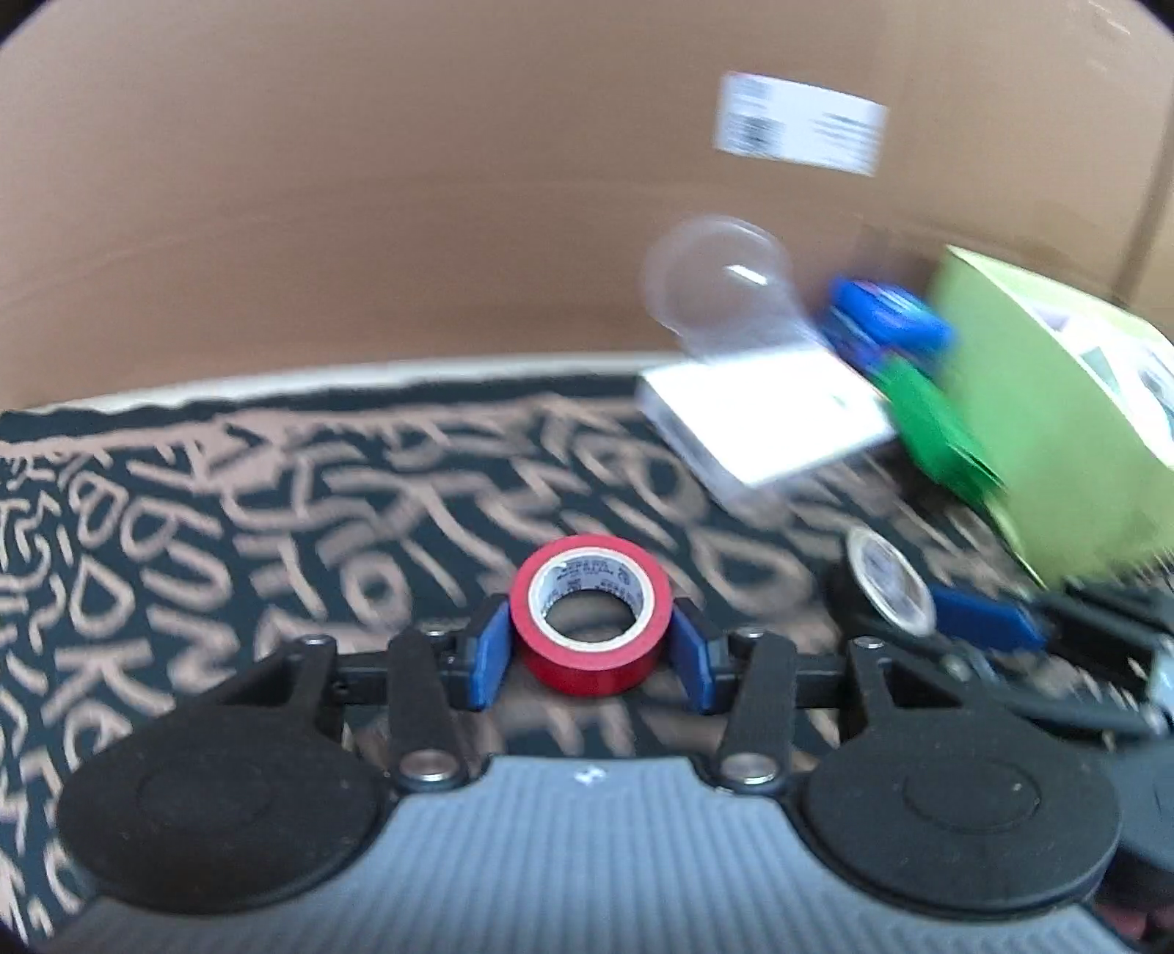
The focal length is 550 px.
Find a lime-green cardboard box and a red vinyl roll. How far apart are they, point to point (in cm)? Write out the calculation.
Lime-green cardboard box: pixel (1057, 478), depth ≈ 17.5 cm
Red vinyl roll: pixel (593, 561), depth ≈ 15.8 cm
Difference in the image plane ≈ 20.8 cm
Depth difference = 17.5 − 15.8 = 1.7 cm
Straight-line distance = √(difference in the image plane² + depth difference²) = √(20.8² + 1.7²) = 20.9 cm
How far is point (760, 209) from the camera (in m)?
0.235
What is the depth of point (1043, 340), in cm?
17.8
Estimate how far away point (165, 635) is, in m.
0.144
